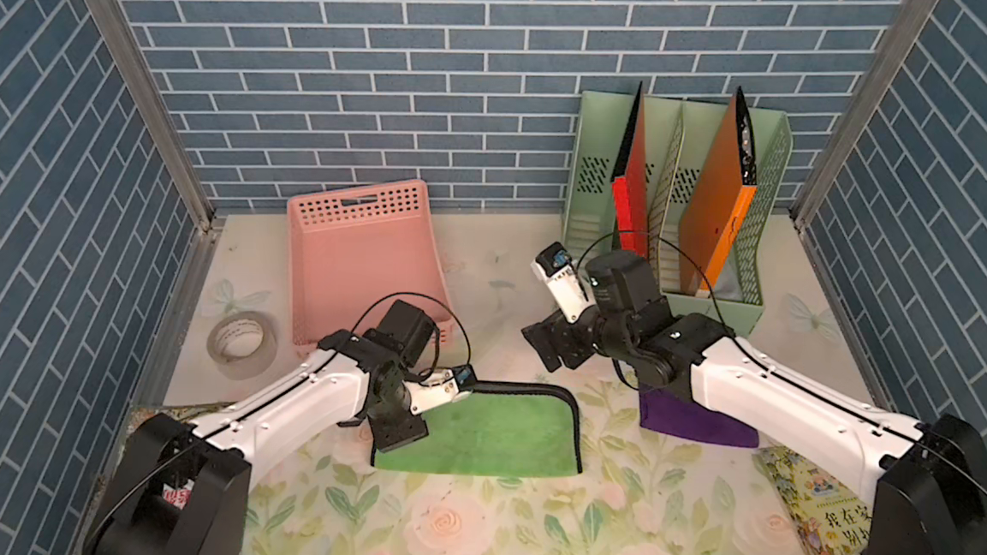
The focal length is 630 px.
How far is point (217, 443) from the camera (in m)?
0.473
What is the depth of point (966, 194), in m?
0.862
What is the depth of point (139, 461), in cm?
45.9
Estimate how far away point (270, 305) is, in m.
1.095
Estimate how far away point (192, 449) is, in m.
0.473
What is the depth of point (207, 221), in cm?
125.0
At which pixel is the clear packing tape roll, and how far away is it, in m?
(243, 344), 1.028 m
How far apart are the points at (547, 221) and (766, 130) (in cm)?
41.8
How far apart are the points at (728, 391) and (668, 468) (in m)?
0.392
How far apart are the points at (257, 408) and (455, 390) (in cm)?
33.0
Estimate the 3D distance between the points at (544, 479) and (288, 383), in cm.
46.7
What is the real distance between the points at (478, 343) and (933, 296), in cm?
68.0
